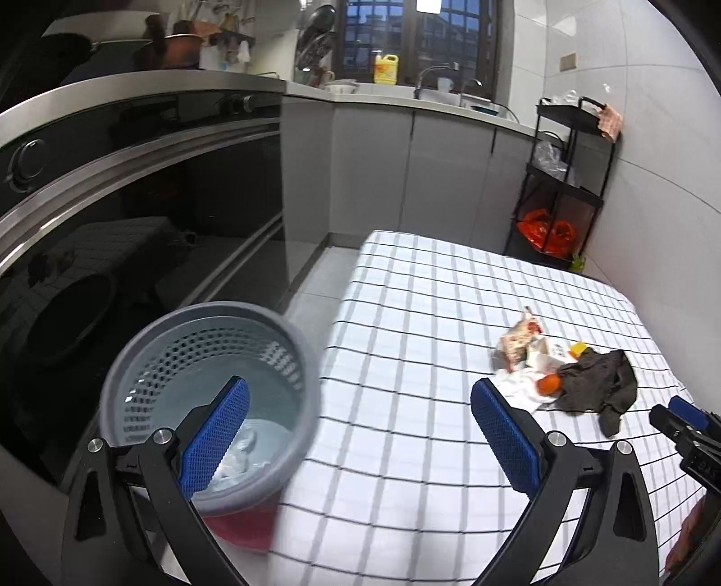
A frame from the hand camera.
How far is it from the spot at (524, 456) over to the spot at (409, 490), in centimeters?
17.9 cm
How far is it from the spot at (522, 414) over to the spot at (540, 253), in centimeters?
100.0 cm
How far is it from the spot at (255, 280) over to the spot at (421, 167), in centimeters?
85.8 cm
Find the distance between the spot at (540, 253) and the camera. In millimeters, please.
846 mm
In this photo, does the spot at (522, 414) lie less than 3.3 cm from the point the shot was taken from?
no
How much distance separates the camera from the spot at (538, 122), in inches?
31.2 in
